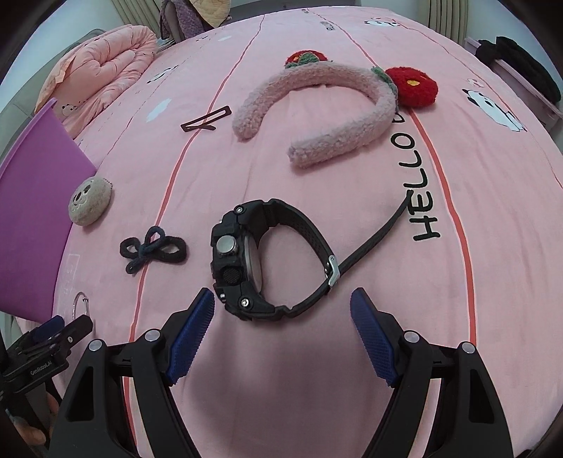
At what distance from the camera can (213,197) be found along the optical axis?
0.169 m

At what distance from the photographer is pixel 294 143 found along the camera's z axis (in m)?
0.146

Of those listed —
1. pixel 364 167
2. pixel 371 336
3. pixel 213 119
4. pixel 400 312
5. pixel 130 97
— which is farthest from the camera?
pixel 130 97

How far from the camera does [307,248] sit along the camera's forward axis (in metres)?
0.136

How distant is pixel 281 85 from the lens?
0.663 ft

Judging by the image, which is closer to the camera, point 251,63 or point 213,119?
point 213,119

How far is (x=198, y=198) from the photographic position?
17.3cm

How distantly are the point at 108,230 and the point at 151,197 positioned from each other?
7.4cm

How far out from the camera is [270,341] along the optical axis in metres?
0.118

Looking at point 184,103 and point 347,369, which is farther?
point 184,103

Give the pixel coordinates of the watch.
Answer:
(253, 262)

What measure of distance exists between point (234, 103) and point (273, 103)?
63 mm

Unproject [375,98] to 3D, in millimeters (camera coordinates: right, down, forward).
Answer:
(93, -142, 167)

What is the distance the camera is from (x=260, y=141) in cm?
18.5

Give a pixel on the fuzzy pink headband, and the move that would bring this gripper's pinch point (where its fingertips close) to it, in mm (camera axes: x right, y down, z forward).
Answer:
[320, 74], offset (42, -231, 68)

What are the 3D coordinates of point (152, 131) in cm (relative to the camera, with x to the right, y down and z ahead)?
(-20.6, -17.1, 26.5)

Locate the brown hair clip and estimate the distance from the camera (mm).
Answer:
(206, 123), 225 mm

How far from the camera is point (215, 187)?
0.173 meters

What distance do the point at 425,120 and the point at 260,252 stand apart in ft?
0.675

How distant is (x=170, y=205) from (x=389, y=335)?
192 mm
